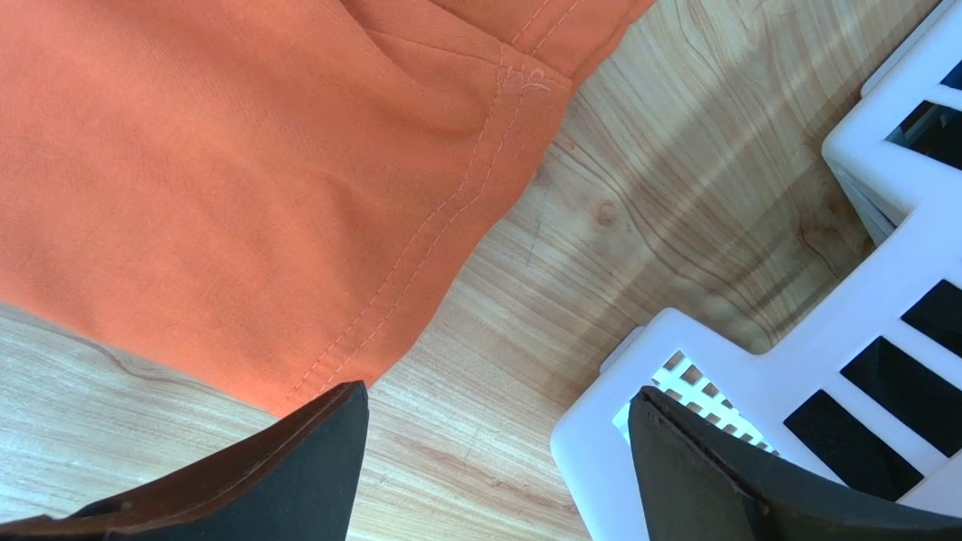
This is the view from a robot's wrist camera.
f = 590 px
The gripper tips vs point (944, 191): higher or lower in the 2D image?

lower

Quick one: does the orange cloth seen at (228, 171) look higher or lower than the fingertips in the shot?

higher

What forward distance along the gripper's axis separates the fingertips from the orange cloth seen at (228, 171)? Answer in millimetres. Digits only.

36

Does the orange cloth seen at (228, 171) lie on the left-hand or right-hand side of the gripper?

left

